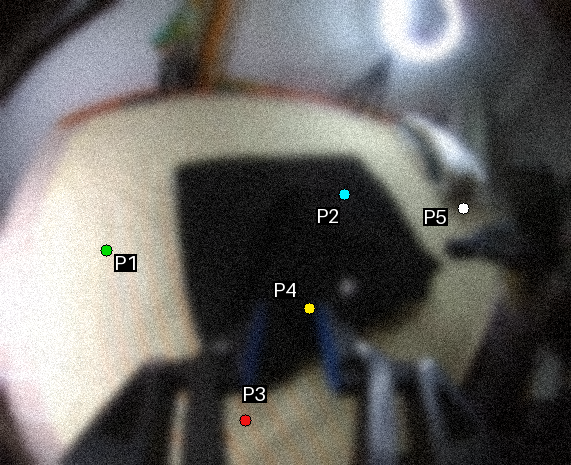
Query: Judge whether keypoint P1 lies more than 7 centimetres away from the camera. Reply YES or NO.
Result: YES
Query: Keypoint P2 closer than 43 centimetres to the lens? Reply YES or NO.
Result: YES
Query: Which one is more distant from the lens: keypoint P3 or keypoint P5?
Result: keypoint P5
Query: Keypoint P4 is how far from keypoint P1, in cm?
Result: about 17.2 centimetres
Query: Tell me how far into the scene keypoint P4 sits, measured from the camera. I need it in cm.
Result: about 15.3 centimetres
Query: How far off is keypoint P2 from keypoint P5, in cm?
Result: about 40.3 centimetres
